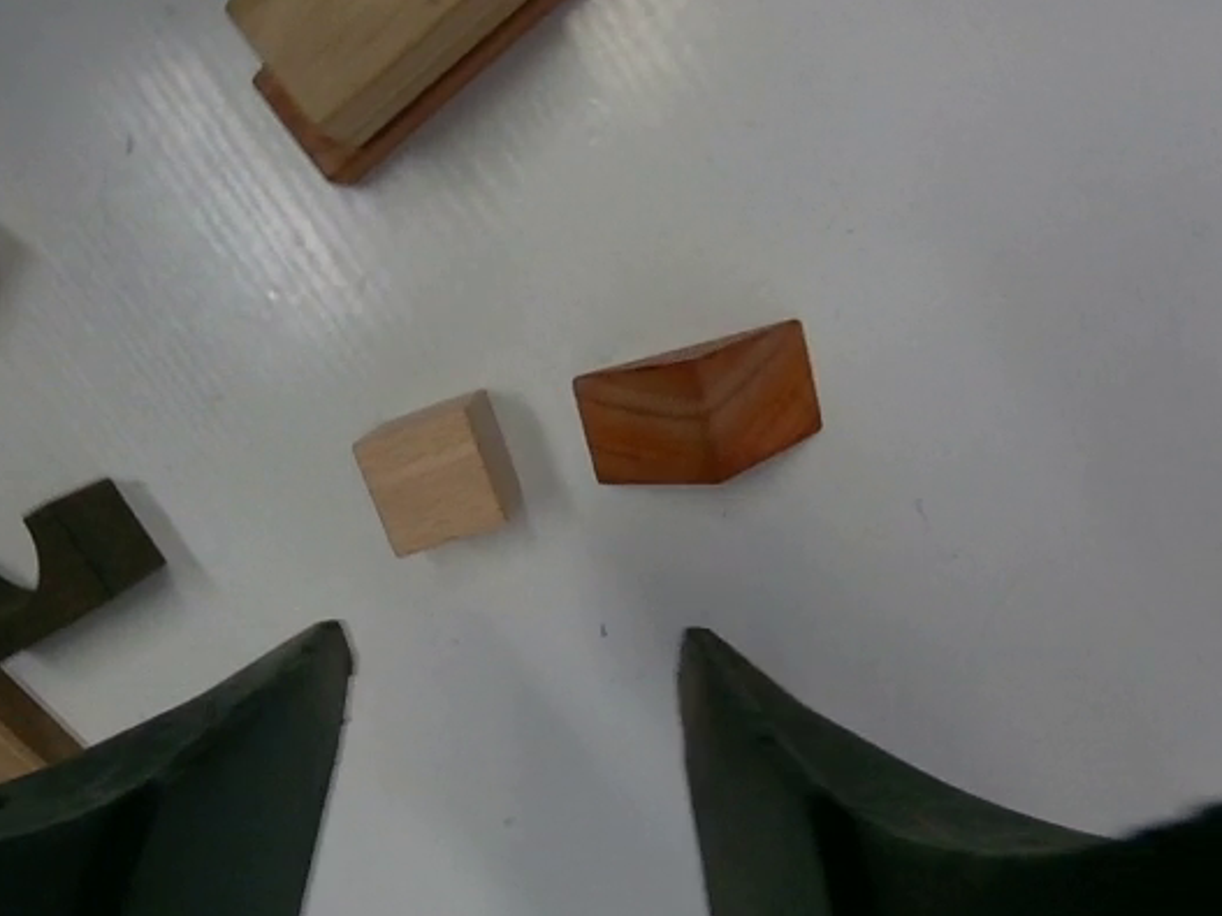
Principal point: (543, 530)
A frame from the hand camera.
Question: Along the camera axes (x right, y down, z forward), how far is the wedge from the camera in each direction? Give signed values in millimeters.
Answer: (35, -28, 206)

